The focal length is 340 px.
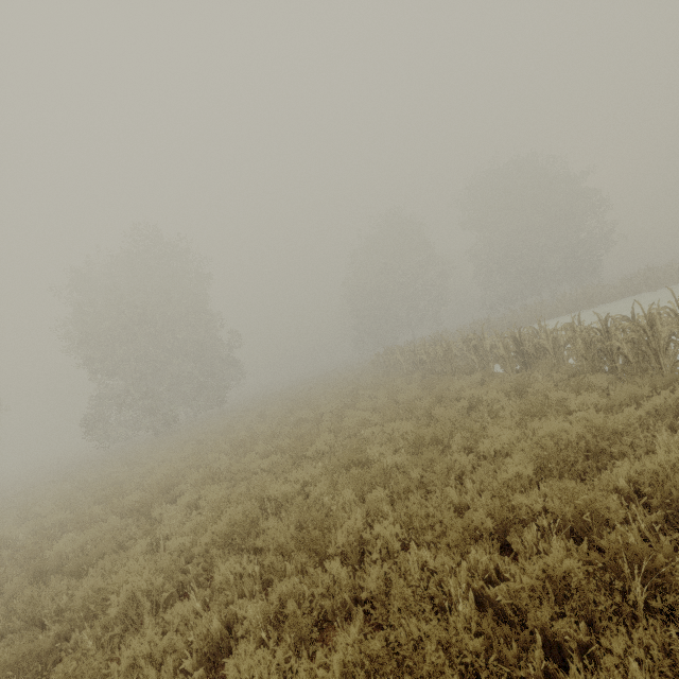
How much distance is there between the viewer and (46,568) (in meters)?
6.84

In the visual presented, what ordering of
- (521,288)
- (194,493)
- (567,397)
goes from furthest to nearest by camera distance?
(521,288)
(194,493)
(567,397)

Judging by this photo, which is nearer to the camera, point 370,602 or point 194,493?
point 370,602

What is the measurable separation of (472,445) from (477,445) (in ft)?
1.74

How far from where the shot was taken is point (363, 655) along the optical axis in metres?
2.54

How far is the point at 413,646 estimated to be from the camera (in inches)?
113

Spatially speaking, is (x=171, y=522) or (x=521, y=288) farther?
(x=521, y=288)

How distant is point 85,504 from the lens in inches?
453

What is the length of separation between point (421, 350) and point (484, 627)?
14.8 metres

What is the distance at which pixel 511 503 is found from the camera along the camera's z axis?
4281 mm

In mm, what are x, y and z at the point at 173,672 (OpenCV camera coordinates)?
(-1689, 3383, 3453)

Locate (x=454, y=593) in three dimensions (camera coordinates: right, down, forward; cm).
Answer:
(107, 236, 315)

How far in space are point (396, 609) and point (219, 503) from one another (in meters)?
5.12

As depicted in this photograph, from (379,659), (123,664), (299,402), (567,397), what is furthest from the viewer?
(299,402)

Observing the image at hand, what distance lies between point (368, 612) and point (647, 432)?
16.2 ft

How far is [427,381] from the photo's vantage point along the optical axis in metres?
13.6

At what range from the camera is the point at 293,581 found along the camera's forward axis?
4160 millimetres

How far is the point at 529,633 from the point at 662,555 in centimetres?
123

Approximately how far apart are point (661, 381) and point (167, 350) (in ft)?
95.7
